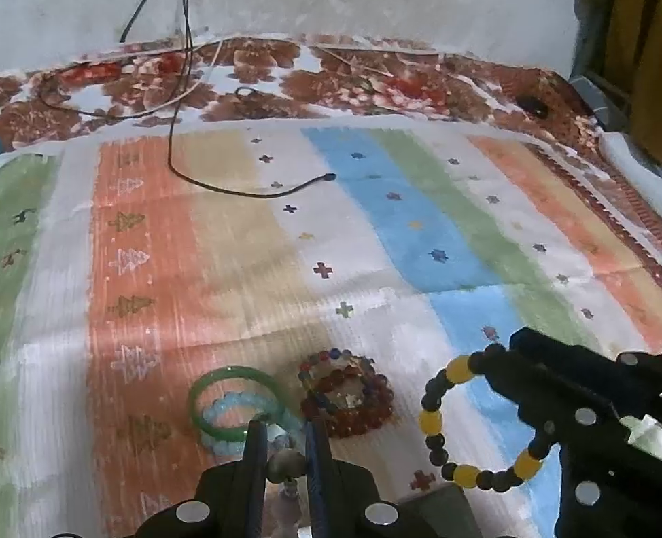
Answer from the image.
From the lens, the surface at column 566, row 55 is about 43.9 in away.
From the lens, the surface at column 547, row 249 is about 21.6 in away.
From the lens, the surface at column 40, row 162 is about 19.7 in away.
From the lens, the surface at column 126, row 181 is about 19.2 in away.
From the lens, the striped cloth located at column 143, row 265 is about 15.3 in away.
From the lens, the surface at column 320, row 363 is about 13.5 in away.
